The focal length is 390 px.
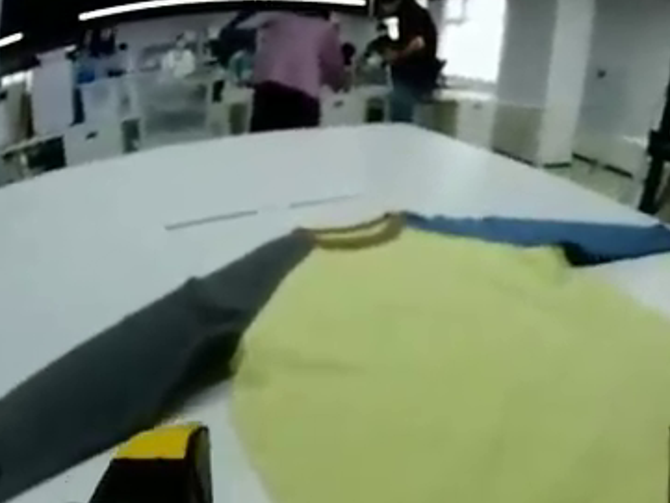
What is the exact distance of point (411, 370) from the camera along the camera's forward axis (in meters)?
0.254

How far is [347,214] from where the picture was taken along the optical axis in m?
0.519

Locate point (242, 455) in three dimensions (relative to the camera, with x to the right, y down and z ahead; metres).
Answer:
(-0.059, 0.113, 0.199)

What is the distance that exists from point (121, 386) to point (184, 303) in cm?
10.6

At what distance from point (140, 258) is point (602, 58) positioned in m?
5.373

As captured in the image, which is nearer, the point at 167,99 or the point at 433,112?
the point at 167,99

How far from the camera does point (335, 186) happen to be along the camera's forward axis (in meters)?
0.621

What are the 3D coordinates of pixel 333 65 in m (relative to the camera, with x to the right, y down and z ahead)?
(-0.061, -1.103, 2.192)

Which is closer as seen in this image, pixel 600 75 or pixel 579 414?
pixel 579 414

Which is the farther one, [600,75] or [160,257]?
[600,75]

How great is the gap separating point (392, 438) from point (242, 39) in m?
6.408

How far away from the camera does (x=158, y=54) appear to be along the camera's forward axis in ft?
17.417

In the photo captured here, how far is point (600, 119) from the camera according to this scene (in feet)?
12.854

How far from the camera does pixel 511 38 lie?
391.0cm

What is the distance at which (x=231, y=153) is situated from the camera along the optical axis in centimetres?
85.7

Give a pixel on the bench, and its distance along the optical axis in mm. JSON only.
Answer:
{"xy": [104, 227], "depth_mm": 501}

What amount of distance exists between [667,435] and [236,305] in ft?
1.119

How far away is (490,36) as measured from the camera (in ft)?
14.501
